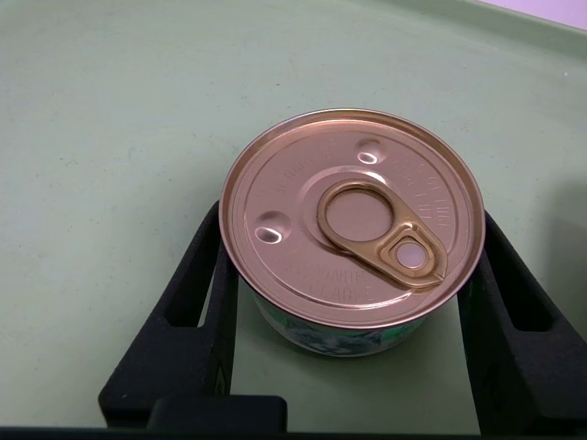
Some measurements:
If you measured straight from the gold pull-tab lid at pixel x=406, y=254 to the small tin can at pixel x=351, y=206 with a ruler, what would you get? 0.019 m
distance camera the small tin can 0.103 m
Could you tell me how long the gold pull-tab lid is in the real world? 0.036 m
